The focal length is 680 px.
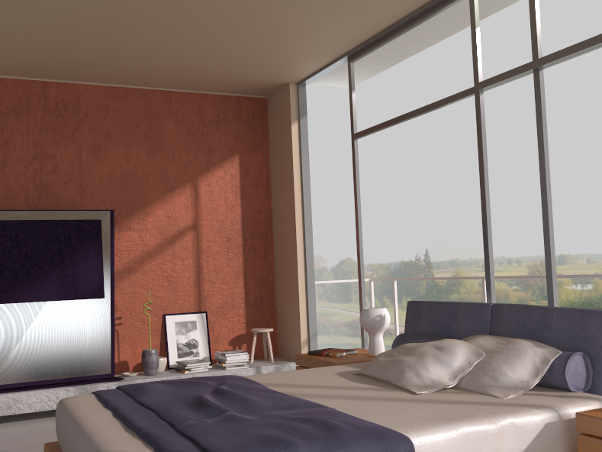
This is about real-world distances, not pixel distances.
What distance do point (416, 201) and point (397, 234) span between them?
1.32 m

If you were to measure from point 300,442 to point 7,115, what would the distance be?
5186 millimetres

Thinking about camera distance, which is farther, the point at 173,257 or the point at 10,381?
the point at 173,257

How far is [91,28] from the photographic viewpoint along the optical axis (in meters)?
5.29

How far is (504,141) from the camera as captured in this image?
22941 mm

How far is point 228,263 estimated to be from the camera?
7.22m

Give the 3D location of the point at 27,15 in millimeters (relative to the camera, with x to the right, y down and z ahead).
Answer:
(-2009, -1545, 4969)

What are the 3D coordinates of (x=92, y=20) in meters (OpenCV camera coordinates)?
(-1.58, -1.55, 5.14)

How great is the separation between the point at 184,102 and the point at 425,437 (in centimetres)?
531

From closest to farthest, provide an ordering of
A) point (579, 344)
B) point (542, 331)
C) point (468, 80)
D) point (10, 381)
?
1. point (579, 344)
2. point (542, 331)
3. point (10, 381)
4. point (468, 80)

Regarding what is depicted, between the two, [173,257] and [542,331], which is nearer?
[542,331]

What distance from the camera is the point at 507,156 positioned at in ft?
75.1

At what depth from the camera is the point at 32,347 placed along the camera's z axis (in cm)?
585

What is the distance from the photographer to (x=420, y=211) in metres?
23.4

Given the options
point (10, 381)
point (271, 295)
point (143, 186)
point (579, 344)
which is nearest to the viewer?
point (579, 344)

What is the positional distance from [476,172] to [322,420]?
21.5 m

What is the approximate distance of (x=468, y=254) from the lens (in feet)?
75.5

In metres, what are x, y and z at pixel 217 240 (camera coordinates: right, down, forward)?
(-0.89, 0.15, 7.18)

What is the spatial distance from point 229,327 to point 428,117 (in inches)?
703

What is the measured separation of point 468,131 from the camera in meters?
23.2

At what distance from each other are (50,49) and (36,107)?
3.13 ft

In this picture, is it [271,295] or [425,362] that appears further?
[271,295]

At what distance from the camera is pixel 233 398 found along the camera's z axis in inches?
124
